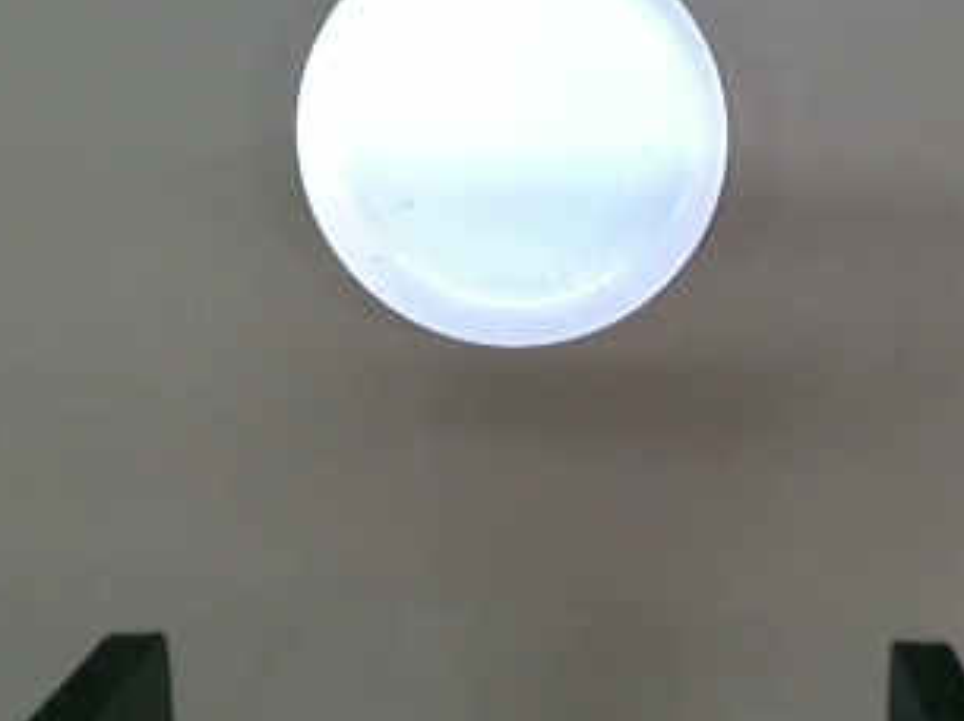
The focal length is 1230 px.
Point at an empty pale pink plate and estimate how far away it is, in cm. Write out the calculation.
Position in the image: (516, 134)
Endpoints: (298, 132), (728, 132)
Span in the image = 728 - 298 = 430 px
True span ~ 18.5 cm
Distance from the camera = focal length * true span / span in the image = 1230 * 18.5 / 430 = 52.9 cm
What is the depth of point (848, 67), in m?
0.541
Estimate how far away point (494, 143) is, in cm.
54.2
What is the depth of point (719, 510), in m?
0.582
